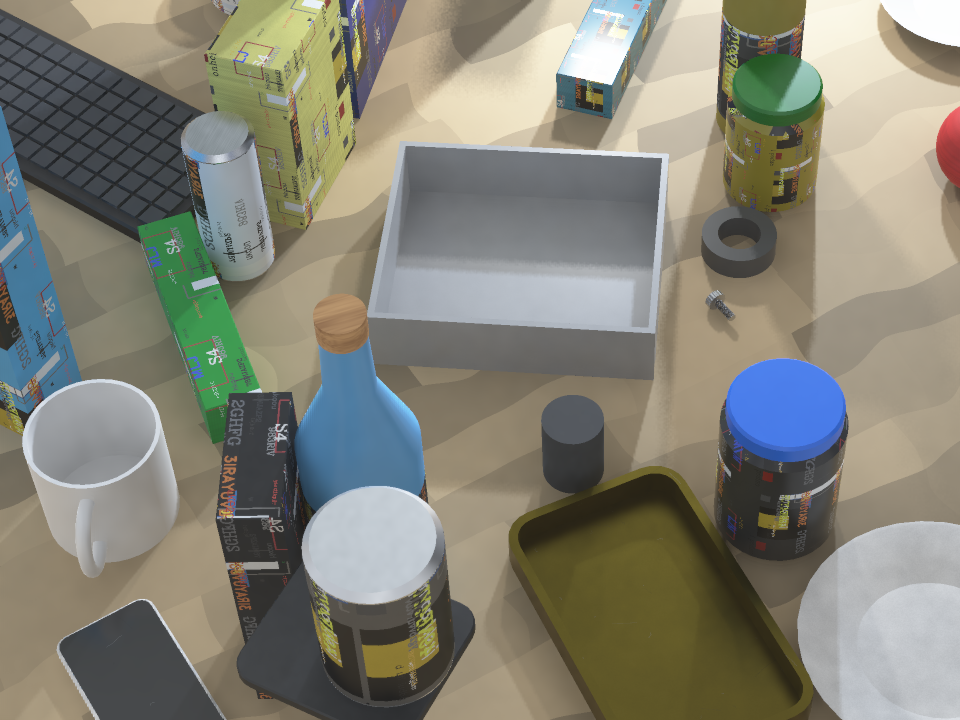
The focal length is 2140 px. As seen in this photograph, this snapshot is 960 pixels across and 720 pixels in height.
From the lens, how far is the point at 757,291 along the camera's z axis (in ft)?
5.202

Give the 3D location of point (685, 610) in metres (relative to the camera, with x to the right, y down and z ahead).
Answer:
(0.135, 0.165, 1.407)

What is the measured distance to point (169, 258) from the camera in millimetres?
1579

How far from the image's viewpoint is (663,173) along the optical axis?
1.595m

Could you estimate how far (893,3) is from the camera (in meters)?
1.758

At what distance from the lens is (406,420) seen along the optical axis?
4.144 ft

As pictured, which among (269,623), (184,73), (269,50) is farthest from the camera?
(184,73)

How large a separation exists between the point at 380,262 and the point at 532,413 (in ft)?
0.515

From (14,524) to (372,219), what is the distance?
0.368 metres

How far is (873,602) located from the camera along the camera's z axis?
1.403 metres

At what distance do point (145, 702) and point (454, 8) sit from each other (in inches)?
27.45

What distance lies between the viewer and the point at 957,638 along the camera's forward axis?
138.3 centimetres

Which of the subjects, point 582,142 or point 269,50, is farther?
point 582,142

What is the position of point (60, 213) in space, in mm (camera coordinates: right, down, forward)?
(-327, -114, 1668)

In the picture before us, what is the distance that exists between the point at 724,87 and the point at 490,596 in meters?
0.474

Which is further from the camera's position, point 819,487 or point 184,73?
point 184,73

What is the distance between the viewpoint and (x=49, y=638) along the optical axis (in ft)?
4.652
